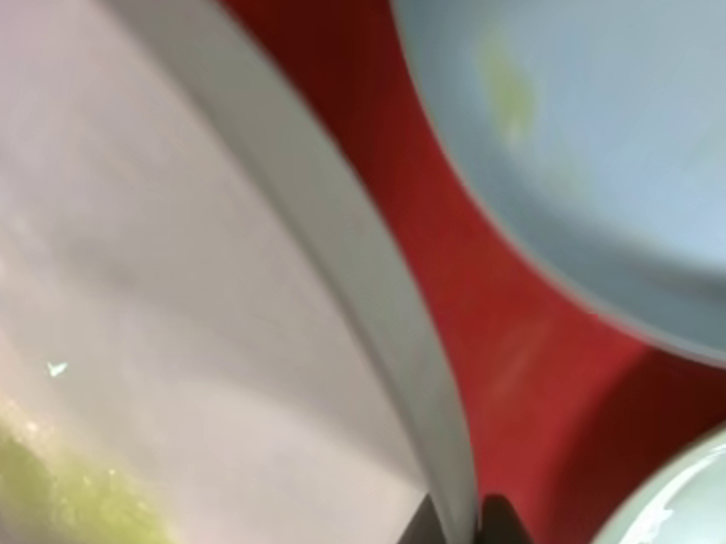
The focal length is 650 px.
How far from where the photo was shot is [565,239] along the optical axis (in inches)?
6.28

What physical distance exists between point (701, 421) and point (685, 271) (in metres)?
0.04

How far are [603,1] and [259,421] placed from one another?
0.396ft

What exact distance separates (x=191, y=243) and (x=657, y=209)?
112mm

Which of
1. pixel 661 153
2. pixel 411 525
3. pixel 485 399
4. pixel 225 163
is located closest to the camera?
pixel 411 525

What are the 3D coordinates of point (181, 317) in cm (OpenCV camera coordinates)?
(-3.2, 0.8, 12.1)

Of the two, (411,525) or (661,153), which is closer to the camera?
(411,525)

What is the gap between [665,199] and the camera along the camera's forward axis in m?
0.15

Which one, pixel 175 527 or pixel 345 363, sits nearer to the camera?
pixel 345 363

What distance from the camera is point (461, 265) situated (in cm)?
18.0

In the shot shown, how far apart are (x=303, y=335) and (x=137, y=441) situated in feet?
0.17

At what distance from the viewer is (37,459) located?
0.16 meters

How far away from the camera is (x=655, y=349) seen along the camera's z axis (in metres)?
0.17

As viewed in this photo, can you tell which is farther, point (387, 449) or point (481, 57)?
point (481, 57)

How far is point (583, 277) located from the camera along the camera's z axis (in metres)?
0.16

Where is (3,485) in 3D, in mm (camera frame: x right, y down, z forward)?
(-82, 49, 162)

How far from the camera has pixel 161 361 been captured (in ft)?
0.42

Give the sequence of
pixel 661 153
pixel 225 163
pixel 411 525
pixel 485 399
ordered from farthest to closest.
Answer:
pixel 485 399
pixel 661 153
pixel 225 163
pixel 411 525

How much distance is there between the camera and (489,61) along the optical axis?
6.08 inches

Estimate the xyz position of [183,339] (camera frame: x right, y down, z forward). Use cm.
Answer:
(-3.2, 1.2, 12.3)

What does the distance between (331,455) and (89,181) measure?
64 millimetres

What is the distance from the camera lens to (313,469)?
4.60 inches

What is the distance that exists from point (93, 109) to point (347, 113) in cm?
7.7
